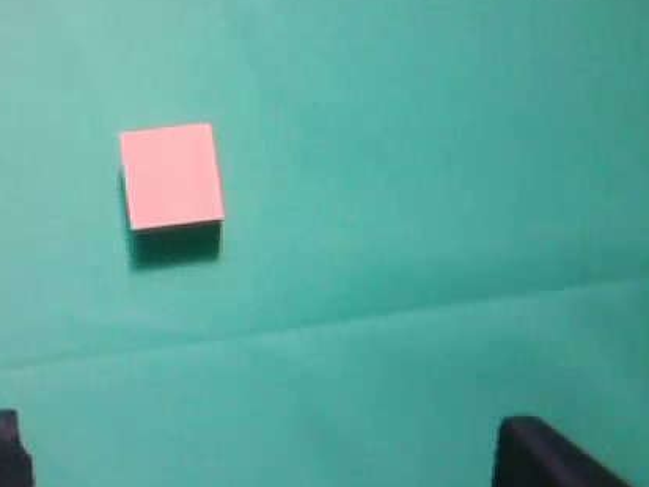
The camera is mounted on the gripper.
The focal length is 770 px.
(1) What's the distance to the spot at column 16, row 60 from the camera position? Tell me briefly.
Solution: Maybe 25.7 cm.
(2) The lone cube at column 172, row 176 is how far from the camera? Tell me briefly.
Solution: Approximately 23.6 cm.
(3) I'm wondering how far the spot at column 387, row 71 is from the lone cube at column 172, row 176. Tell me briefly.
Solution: About 9.1 cm, straight-line.
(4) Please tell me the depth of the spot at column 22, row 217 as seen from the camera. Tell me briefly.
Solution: 25.5 cm, roughly.
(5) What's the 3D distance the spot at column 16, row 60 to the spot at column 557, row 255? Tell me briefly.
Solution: Somewhere around 20.2 cm.
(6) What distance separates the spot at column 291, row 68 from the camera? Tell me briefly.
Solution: 27.3 cm.
